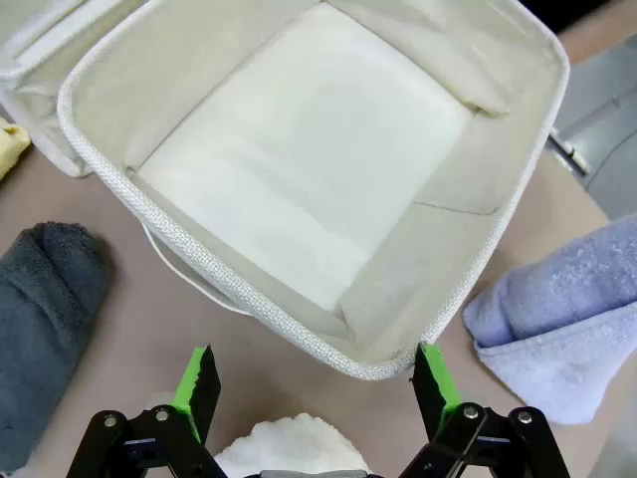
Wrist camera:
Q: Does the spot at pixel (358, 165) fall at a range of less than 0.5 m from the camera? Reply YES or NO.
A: YES
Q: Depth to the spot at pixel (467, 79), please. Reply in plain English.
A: Roughly 0.293 m.
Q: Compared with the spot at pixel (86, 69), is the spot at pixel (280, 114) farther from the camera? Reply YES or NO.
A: YES
